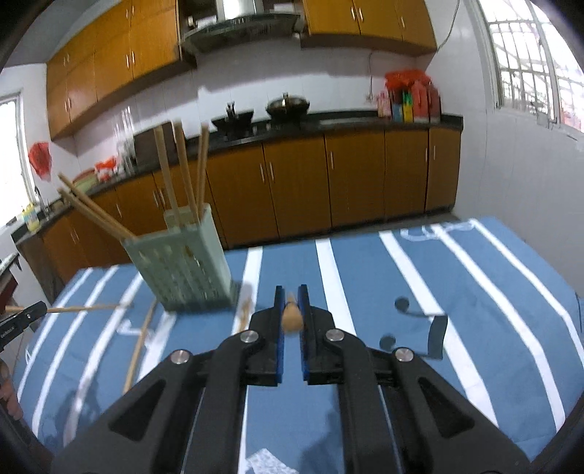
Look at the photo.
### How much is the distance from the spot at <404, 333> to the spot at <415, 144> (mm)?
1524 millimetres

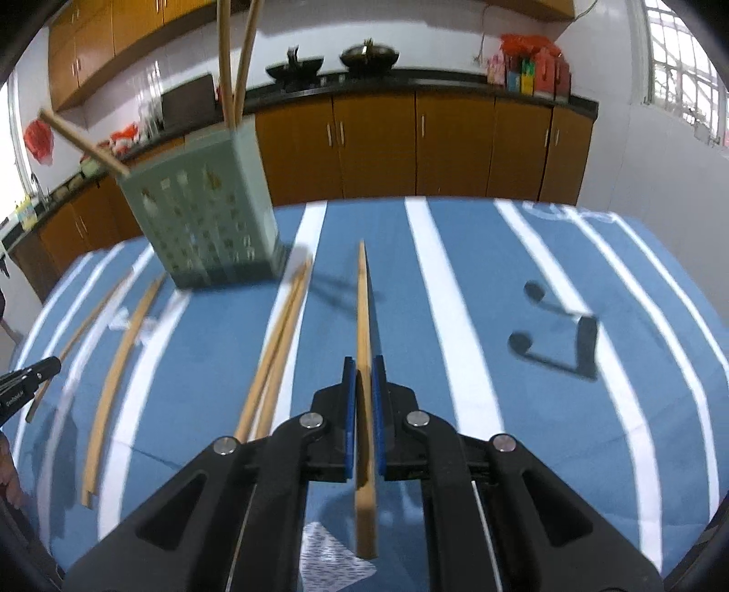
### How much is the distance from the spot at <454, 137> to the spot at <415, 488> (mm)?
1444 millimetres

